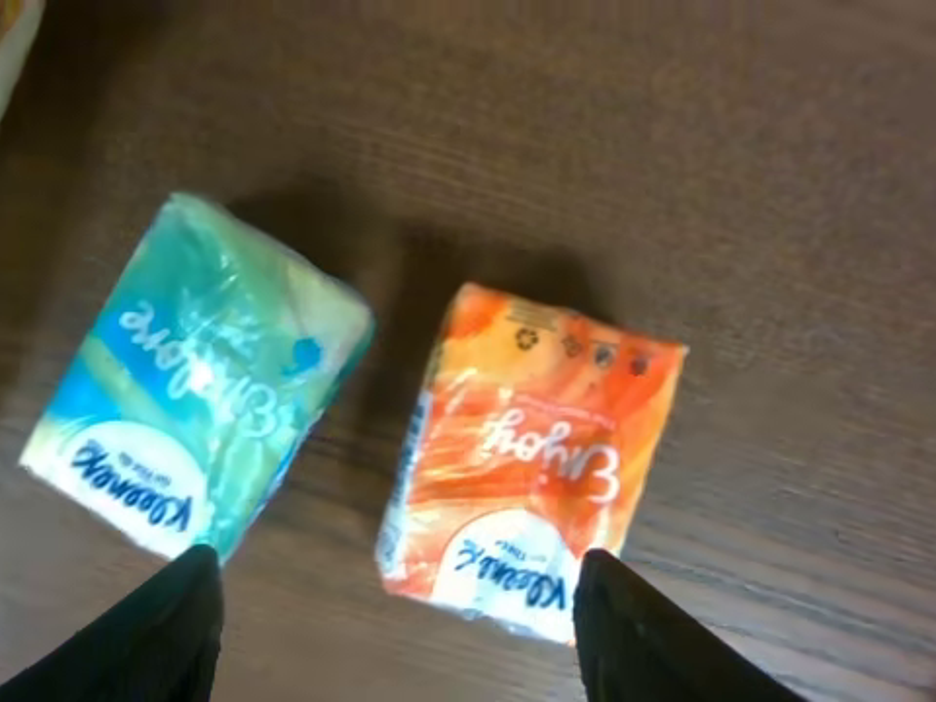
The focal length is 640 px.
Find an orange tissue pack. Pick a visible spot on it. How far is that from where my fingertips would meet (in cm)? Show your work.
Where the fingertips would meet: pixel (394, 580), depth ≈ 9.5 cm
Orange tissue pack: pixel (529, 459), depth ≈ 14.1 cm
Forward = object depth - fingertip depth = 14.1 - 9.5 = 4.6 cm
Right of the fingertips ≈ 3.0 cm
Down from the fingertips ≈ -1.0 cm
Straight-line distance = √(forward² + right² + down²) = √(4.6² + 3.0² + (-1.0)²) = 5.6 cm
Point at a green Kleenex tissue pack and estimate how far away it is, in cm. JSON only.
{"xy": [197, 418], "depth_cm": 14.2}
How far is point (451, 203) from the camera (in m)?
0.168
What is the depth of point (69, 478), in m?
0.142
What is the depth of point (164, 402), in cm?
14.2
